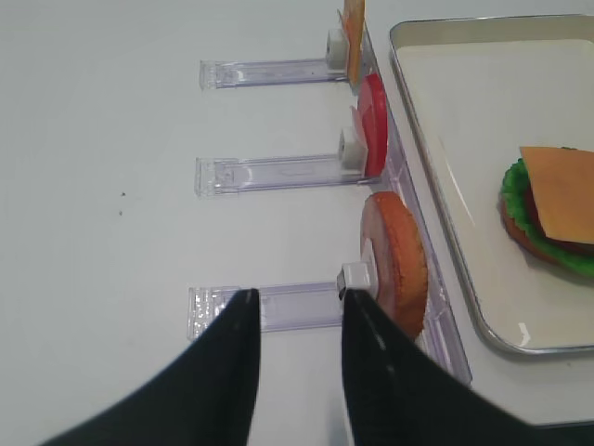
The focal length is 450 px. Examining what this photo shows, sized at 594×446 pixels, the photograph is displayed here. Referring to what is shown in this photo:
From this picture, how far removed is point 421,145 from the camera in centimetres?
41.2

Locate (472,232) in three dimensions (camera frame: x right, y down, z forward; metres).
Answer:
(0.141, 0.024, 0.368)

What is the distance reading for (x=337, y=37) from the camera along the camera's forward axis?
450 mm

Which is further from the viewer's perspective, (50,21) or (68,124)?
(50,21)

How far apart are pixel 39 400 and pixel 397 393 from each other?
0.30m

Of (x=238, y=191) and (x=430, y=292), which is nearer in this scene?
(x=430, y=292)

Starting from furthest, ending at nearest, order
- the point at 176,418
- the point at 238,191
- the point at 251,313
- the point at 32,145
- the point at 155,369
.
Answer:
the point at 32,145 > the point at 238,191 > the point at 155,369 > the point at 251,313 > the point at 176,418

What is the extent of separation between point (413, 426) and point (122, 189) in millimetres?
370

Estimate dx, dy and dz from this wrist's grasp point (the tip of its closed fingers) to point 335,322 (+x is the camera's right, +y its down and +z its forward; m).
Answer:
(0.025, 0.056, 0.200)

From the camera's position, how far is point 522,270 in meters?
0.35

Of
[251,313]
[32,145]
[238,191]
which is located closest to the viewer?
[251,313]

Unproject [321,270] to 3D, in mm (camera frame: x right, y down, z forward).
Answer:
(18, 51, 345)

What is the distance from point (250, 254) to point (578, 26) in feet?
1.48

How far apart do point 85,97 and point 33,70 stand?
0.08 meters

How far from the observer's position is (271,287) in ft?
1.10

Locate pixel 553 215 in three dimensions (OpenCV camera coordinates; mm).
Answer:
(182, 9, 327)

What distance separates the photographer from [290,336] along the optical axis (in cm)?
31.6

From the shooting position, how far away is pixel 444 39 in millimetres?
512

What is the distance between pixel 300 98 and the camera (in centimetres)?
45.8

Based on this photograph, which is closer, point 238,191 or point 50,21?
point 238,191

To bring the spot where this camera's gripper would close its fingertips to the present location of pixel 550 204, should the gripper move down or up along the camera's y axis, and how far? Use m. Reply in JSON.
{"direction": "up", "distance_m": 0.027}

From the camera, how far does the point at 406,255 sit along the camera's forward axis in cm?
24.9

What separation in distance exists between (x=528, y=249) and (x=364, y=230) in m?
0.14

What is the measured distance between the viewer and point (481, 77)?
0.48 meters

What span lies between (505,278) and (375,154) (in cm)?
13.5

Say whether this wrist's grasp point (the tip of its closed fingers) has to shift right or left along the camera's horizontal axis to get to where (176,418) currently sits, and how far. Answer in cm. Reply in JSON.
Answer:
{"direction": "left", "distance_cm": 1.8}

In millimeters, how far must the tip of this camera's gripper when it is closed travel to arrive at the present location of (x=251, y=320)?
24
